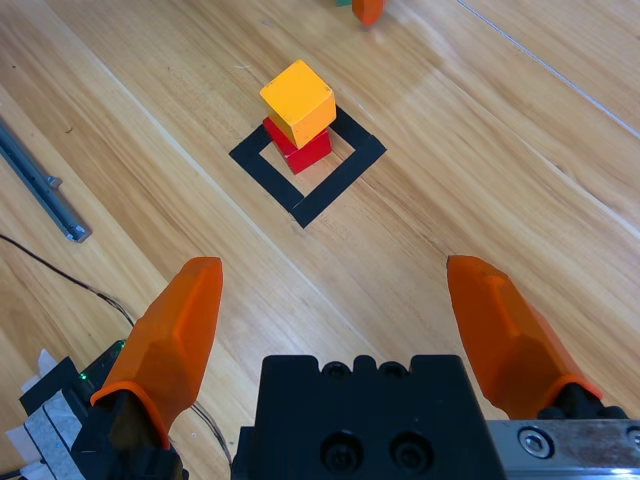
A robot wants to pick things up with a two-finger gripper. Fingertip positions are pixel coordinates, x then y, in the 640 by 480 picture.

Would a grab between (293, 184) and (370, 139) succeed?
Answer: No

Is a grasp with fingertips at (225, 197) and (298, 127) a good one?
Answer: No

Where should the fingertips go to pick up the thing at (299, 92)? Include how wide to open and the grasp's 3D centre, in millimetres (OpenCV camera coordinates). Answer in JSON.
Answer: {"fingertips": [[267, 138], [336, 91]], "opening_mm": 66, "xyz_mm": [-14, -105, 308]}

